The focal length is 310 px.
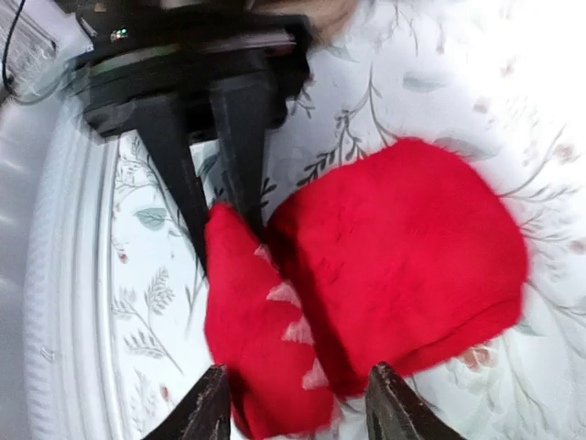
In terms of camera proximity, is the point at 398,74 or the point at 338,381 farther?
the point at 398,74

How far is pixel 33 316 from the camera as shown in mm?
193

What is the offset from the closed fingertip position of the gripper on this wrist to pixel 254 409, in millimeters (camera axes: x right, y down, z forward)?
(-14, 7, -9)

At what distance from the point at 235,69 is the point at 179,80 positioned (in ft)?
0.065

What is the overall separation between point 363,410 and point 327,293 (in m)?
0.051

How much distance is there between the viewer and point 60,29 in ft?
1.445

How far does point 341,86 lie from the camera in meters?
0.165

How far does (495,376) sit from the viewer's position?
0.305ft

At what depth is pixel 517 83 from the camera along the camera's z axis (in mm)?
129

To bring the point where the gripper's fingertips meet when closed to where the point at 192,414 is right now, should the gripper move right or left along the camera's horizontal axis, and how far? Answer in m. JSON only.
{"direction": "left", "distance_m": 0.026}

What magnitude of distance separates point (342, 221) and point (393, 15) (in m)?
0.156

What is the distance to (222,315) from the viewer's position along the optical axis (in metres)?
0.097

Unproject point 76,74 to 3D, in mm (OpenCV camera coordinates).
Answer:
(-83, -54, 90)

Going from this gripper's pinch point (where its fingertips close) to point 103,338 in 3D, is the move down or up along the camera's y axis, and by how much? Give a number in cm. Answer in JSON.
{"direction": "down", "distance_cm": 2.3}

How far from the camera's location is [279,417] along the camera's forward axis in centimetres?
8.1

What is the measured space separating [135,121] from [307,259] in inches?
3.25

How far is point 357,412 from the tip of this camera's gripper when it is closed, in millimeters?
37

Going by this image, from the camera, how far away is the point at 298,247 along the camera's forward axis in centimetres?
12.7

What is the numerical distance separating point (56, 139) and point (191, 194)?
12.13 inches

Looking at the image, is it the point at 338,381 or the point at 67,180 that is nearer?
the point at 338,381

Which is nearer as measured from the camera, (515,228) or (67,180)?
(515,228)

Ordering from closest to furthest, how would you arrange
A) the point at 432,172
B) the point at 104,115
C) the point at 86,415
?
the point at 104,115
the point at 432,172
the point at 86,415

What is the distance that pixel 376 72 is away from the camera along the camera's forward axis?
0.527 feet

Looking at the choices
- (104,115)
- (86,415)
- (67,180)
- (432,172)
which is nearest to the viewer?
(104,115)

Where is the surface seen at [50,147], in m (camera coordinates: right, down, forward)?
(-0.281, -0.081, 0.279)

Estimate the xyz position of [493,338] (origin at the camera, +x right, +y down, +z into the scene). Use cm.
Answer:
(7.7, 4.7, 9.9)

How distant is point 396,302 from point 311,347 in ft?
0.120
